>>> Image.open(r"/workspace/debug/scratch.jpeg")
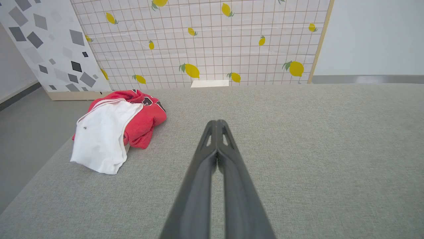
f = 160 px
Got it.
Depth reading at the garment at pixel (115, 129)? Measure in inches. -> Approximately 10.0 inches
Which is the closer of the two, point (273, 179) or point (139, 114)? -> Point (273, 179)
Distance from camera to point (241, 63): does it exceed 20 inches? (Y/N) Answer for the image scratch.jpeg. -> Y
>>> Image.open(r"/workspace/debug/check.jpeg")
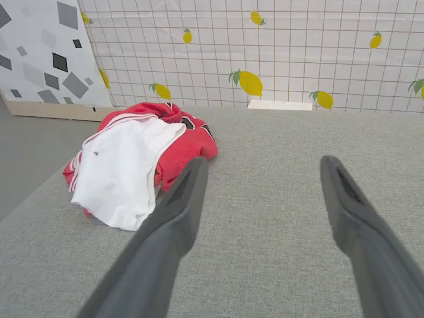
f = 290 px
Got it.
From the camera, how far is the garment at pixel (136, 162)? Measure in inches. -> Approximately 12.2 inches
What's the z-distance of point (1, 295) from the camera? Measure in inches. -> Approximately 10.5 inches
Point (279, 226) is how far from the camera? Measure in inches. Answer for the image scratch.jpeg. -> Approximately 6.9 inches
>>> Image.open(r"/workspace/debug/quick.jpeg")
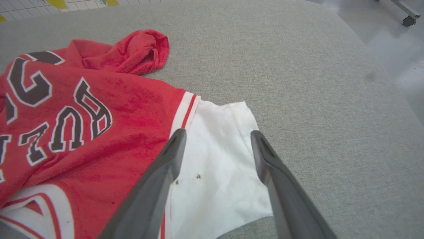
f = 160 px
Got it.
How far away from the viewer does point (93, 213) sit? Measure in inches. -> Approximately 5.5 inches
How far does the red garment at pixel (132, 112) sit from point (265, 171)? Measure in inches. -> Approximately 5.9 inches
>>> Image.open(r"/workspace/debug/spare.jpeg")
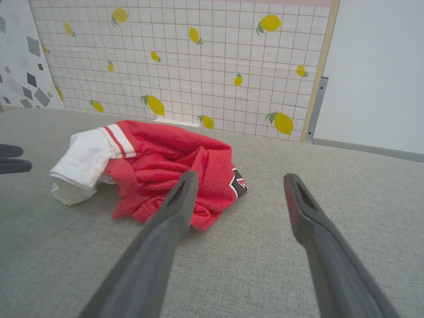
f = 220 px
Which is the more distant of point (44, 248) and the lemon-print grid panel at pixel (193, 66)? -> The lemon-print grid panel at pixel (193, 66)
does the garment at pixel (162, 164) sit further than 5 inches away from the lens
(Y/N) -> Y
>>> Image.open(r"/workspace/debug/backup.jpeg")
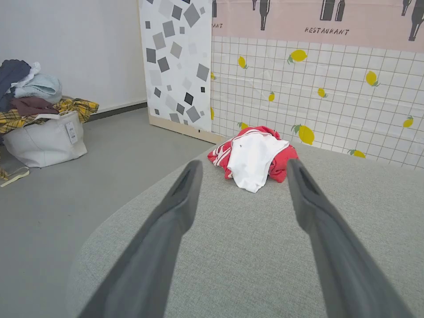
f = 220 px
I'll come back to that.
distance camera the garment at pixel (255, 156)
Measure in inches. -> Approximately 15.3 inches
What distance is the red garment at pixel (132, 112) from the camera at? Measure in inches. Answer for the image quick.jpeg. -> Approximately 6.9 inches
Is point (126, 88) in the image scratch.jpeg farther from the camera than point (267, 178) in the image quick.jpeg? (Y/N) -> Y
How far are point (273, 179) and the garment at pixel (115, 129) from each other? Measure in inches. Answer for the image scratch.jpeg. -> Approximately 9.7 inches
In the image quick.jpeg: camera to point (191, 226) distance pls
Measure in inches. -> Approximately 5.3 inches
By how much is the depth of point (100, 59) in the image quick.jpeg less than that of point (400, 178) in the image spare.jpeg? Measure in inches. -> 4.5 inches
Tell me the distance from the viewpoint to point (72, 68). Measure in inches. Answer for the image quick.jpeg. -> Approximately 6.4 inches
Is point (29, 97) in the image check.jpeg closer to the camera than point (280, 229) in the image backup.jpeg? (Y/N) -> N
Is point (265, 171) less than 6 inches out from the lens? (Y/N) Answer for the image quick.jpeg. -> Y
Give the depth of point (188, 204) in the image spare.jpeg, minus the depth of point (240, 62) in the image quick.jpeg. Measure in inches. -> -5.1 inches
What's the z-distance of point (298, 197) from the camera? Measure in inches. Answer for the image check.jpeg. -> Approximately 11.5 inches
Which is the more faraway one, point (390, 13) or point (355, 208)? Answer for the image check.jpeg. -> Point (390, 13)
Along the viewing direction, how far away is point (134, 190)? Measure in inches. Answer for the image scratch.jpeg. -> Approximately 8.7 inches
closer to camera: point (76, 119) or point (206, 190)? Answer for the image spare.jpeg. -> Point (206, 190)
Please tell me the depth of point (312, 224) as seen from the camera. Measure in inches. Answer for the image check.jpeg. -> Approximately 10.3 inches
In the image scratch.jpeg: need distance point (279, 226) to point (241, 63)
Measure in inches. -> Approximately 32.7 inches
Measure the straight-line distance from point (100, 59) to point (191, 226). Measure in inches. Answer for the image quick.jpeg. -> Approximately 8.2 inches
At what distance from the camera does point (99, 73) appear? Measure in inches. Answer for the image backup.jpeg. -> Approximately 64.9 inches
